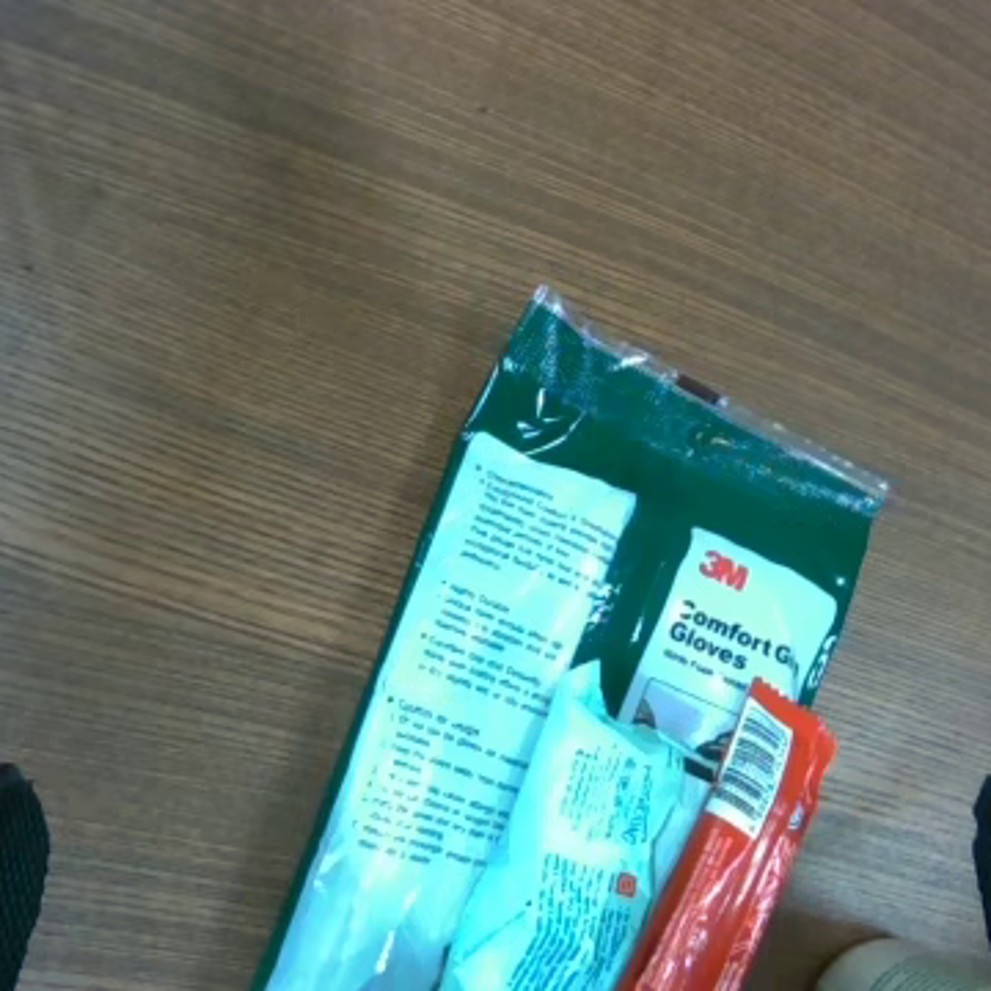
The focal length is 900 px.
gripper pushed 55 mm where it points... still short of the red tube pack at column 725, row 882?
Yes.

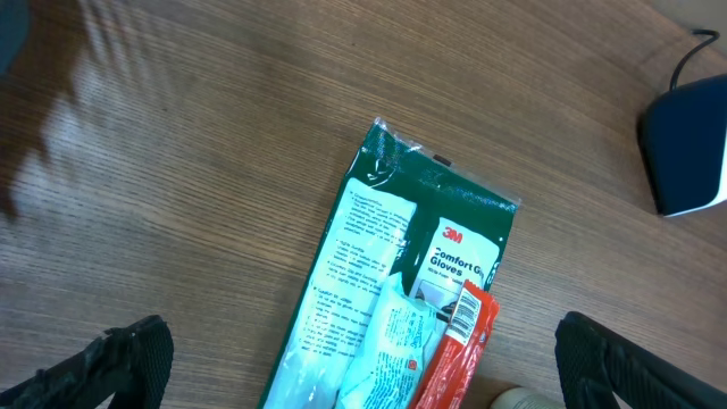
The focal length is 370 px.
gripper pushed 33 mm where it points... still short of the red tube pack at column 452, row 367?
Yes.

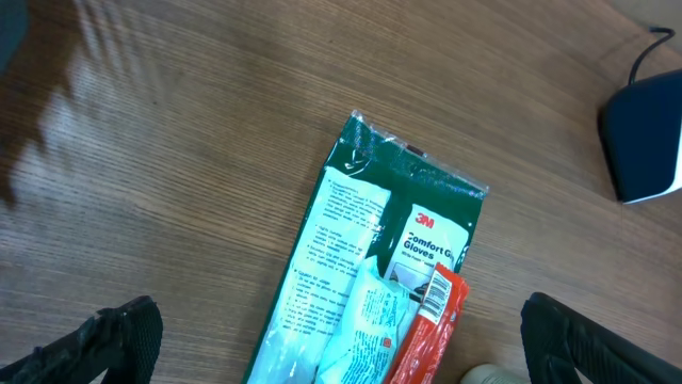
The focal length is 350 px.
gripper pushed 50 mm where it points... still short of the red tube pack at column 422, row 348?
Yes.

